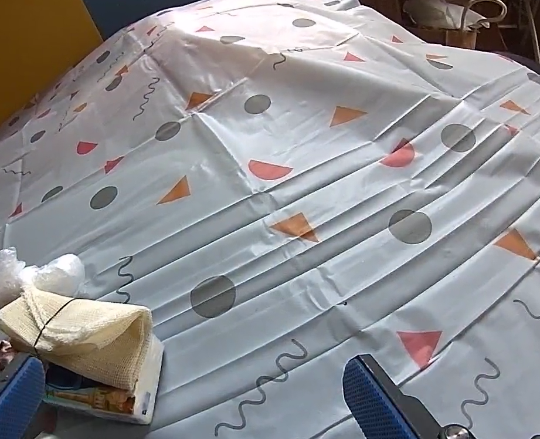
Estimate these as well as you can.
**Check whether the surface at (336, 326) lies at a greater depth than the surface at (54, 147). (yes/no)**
No

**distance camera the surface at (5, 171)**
Depth: 17.0 inches.

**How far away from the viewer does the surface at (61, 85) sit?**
24.0 inches.

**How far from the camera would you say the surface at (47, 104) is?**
Around 22.0 inches.

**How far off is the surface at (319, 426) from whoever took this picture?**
It's roughly 6.4 inches from the lens.

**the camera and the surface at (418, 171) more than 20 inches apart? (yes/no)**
No

